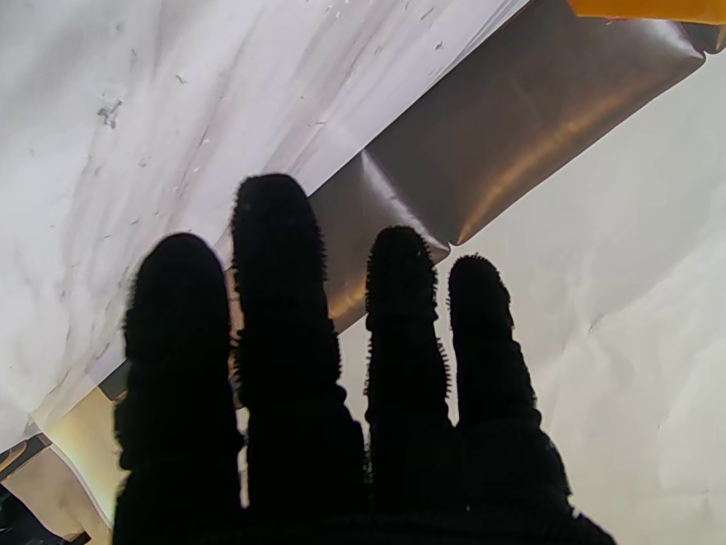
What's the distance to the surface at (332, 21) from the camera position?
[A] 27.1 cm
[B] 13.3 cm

[A] 27.1 cm

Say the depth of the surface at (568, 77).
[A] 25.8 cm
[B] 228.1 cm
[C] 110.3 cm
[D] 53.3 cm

[D] 53.3 cm

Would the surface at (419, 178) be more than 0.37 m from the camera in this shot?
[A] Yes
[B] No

[A] Yes

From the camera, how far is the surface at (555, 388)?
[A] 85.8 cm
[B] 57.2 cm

[B] 57.2 cm

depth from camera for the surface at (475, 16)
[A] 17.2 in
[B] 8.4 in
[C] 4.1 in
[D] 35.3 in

[A] 17.2 in

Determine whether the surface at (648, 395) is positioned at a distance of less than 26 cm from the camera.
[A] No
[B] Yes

[A] No

